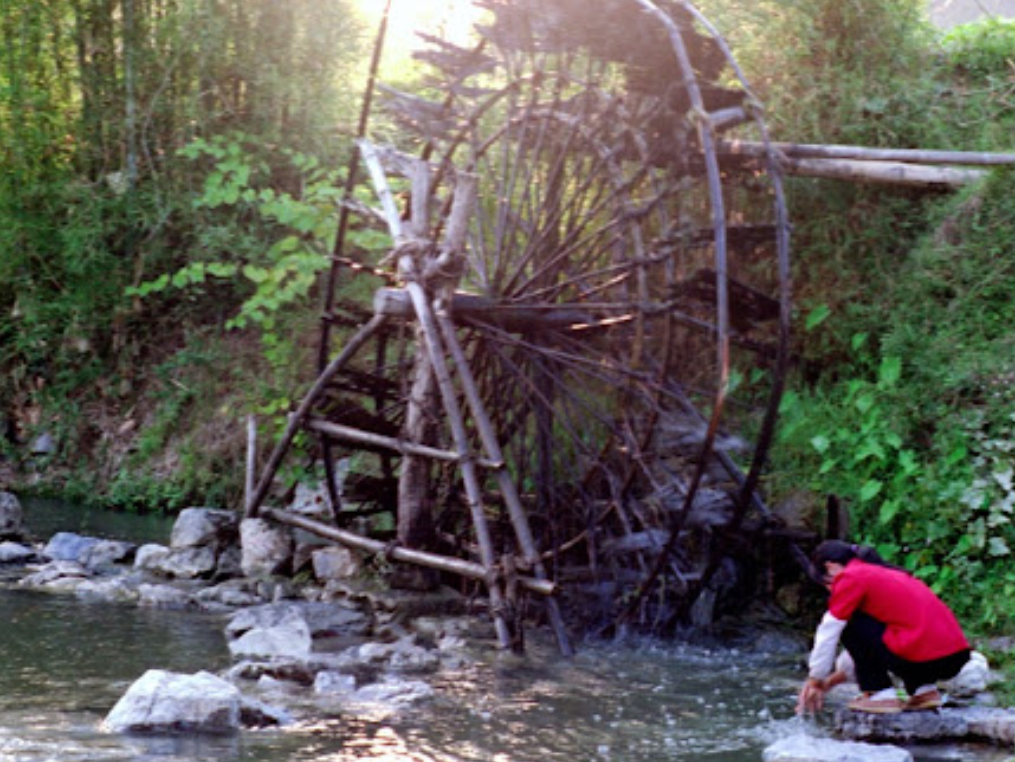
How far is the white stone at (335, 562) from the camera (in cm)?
1024.2
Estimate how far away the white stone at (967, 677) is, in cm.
679.7
